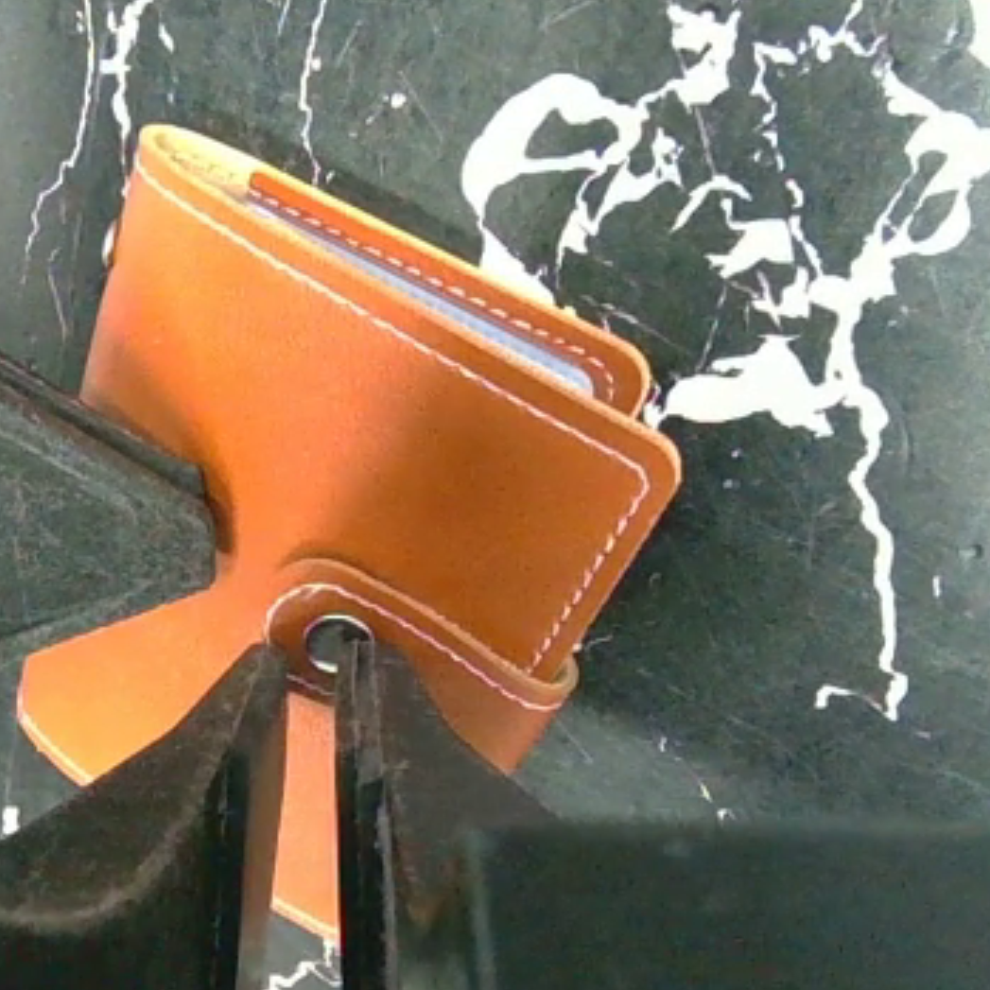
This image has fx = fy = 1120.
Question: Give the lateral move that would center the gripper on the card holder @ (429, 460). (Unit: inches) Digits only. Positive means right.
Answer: 0.6

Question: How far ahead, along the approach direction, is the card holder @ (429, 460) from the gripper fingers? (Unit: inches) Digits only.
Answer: 0.4

